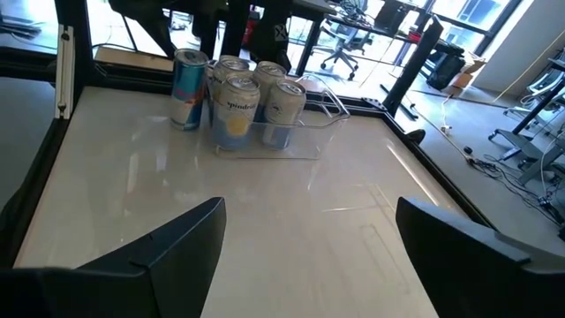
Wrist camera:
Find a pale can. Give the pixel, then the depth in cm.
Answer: (233, 112), 45.1 centimeters
